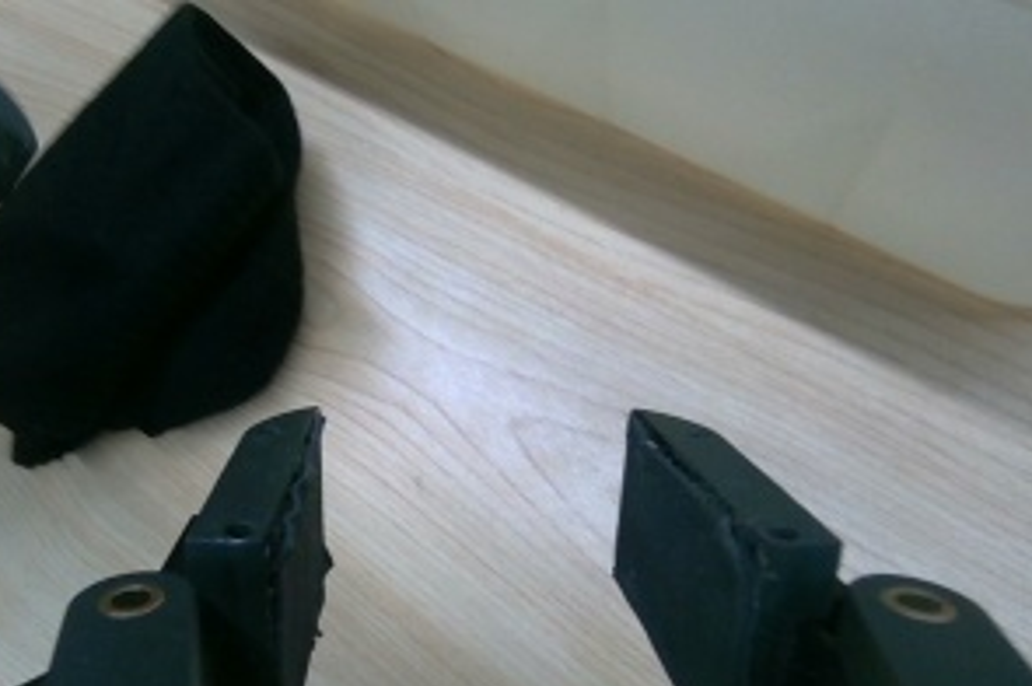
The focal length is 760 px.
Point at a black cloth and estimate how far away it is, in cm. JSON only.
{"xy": [127, 323], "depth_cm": 18.7}
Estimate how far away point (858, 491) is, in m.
0.156
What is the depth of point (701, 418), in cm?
16.7
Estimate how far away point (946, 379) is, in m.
0.158
